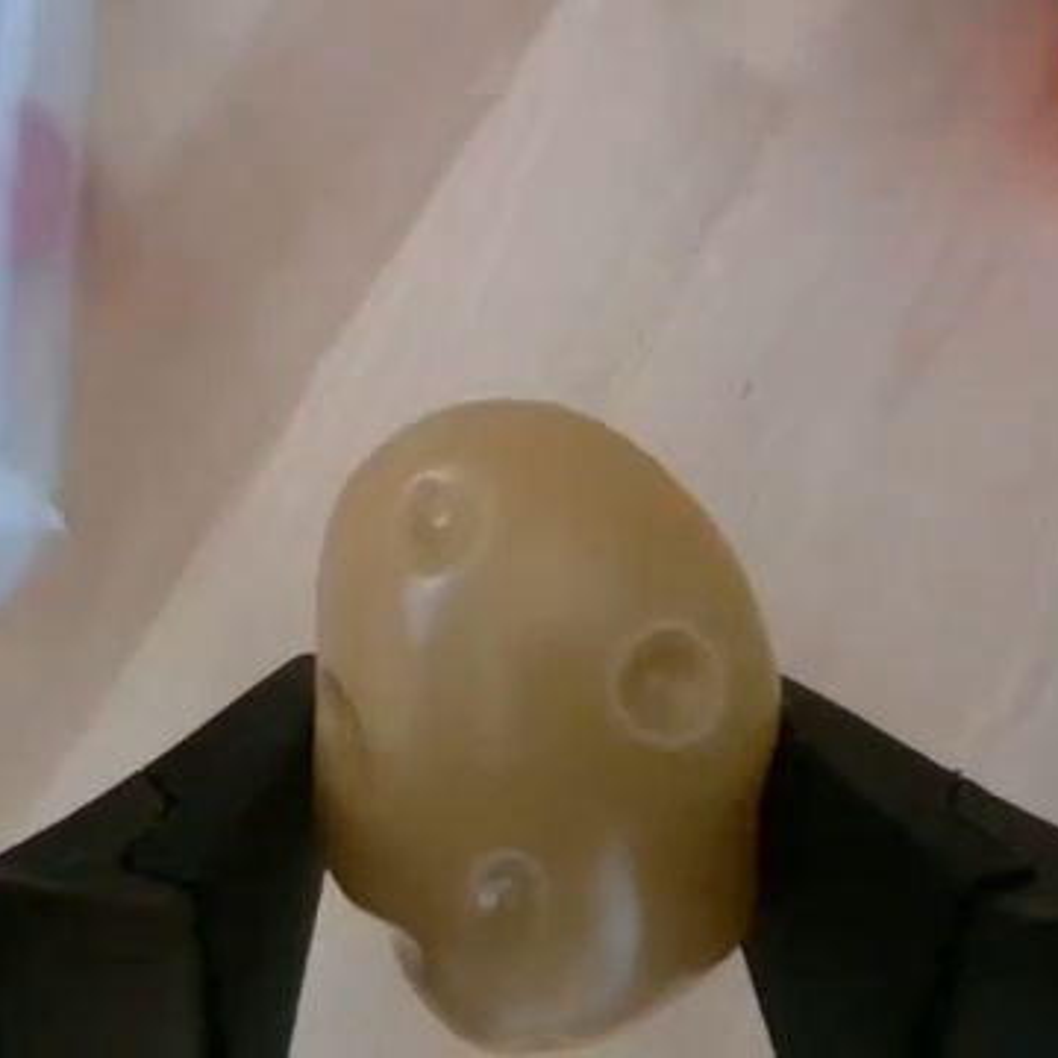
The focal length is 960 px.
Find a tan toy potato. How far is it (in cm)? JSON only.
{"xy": [551, 689], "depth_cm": 7.5}
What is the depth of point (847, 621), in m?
0.169
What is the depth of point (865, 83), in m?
0.174
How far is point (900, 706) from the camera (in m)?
0.168
